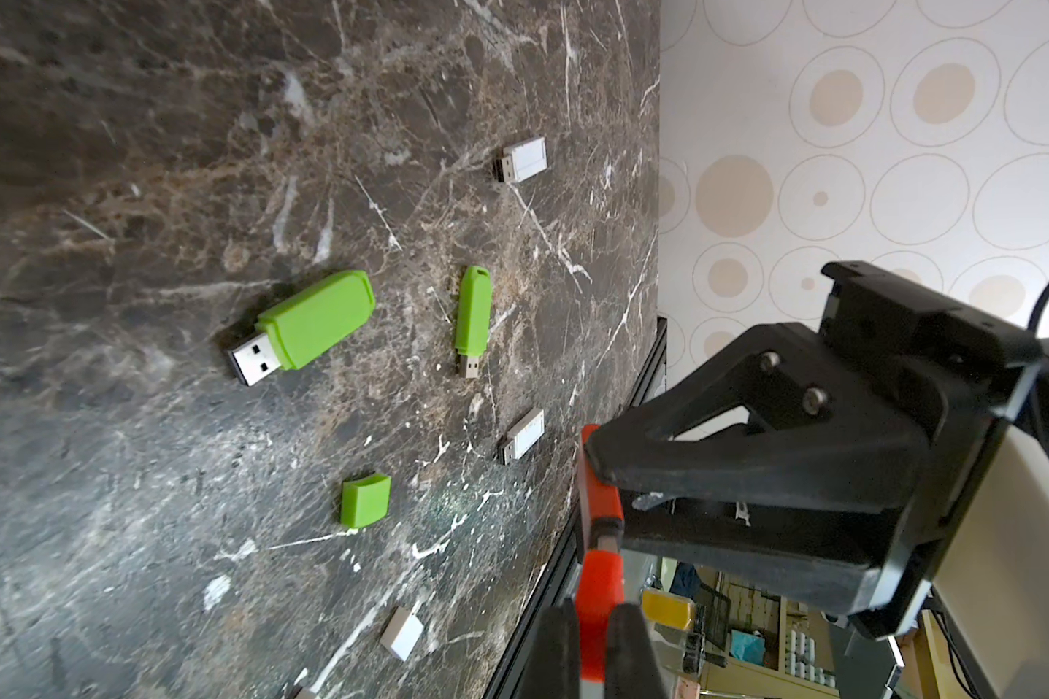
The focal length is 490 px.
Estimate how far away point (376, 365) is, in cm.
20.5
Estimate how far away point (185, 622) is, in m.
0.144
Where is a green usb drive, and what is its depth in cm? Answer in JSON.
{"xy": [310, 322], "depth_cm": 16.3}
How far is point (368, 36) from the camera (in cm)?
18.3
